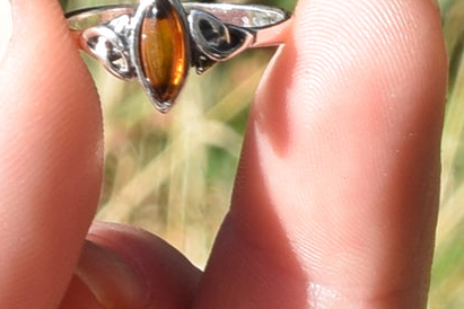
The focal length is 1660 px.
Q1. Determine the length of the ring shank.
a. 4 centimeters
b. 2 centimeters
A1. b.

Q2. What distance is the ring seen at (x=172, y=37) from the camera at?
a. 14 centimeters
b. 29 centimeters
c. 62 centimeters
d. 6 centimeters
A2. a.

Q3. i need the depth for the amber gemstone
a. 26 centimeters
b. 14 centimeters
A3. b.

